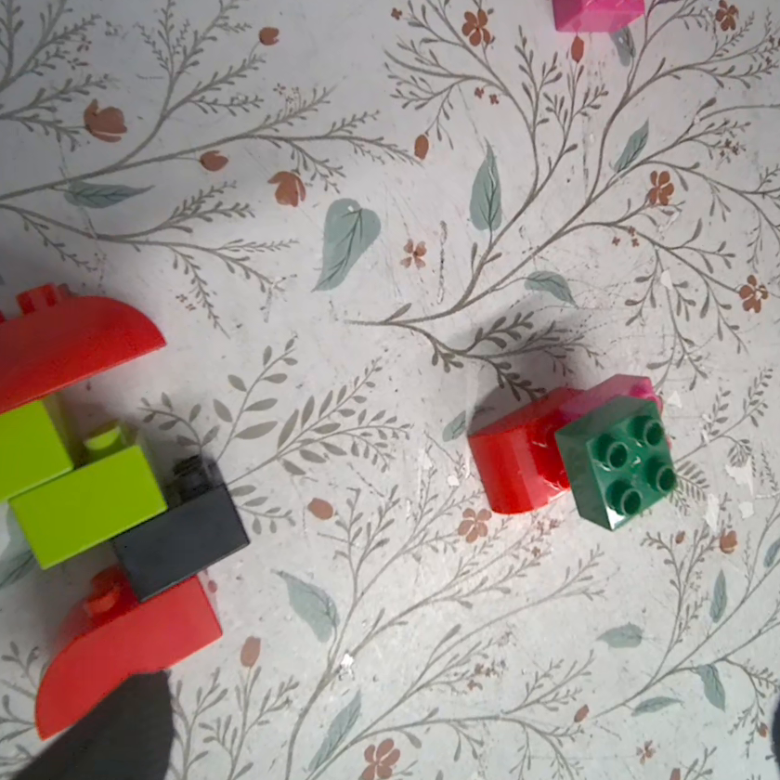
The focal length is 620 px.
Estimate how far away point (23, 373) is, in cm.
15.6
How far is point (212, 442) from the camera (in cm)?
20.4
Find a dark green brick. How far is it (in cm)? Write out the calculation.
Location: (611, 446)
Endpoints: (569, 478), (667, 446)
Span in pixels = √((667 − 569)² + (478 − 446)²) = 103 px
Physical span ≈ 3.5 cm
Distance = focal length × physical span ÷ span in pixels = 620 × 3.5 ÷ 103 = 21.1 cm
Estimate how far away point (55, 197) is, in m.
0.183
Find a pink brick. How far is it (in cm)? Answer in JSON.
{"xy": [599, 5], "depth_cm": 24.5}
